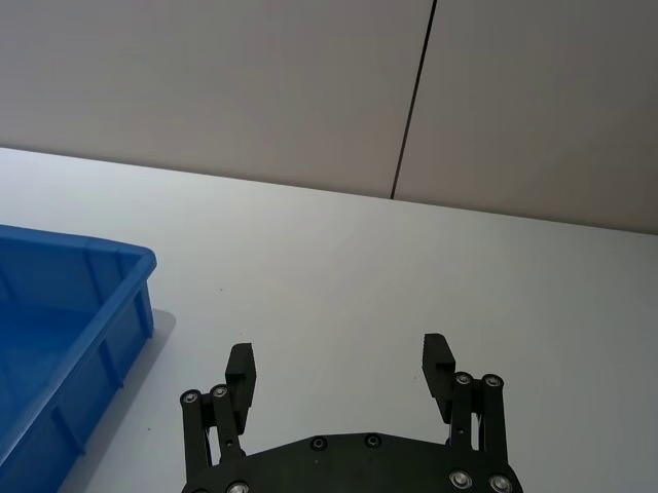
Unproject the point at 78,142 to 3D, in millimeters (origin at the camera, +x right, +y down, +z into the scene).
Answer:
(-340, -144, 549)

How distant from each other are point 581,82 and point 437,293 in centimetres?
29.0

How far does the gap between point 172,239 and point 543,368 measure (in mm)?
371

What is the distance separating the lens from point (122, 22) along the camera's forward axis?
1.496ft

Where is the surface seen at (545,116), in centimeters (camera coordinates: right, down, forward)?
(25.5, -15.3, 47.0)

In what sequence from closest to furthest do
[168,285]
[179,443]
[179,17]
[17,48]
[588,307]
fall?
[179,443] < [168,285] < [588,307] < [179,17] < [17,48]

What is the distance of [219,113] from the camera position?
1.666 ft

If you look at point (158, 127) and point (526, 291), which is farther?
point (158, 127)

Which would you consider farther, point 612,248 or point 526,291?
point 612,248

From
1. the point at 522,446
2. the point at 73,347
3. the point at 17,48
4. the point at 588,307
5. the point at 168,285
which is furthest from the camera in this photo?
the point at 17,48

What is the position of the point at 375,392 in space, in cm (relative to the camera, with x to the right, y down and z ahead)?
(3.6, 10.9, 30.2)

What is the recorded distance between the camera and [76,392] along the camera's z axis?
227 mm

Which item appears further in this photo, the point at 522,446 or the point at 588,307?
the point at 588,307

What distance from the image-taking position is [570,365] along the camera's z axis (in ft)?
1.116

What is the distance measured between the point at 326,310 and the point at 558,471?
0.674ft

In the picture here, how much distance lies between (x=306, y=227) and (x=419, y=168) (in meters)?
0.172

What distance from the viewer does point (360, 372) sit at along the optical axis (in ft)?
1.035

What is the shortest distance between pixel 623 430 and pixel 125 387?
361 millimetres

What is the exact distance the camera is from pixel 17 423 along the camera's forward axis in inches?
7.33

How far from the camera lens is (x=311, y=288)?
38.8 centimetres

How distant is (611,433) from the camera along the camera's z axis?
0.957ft

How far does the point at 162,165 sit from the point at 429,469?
0.549 meters

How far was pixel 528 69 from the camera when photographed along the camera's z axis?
0.443m
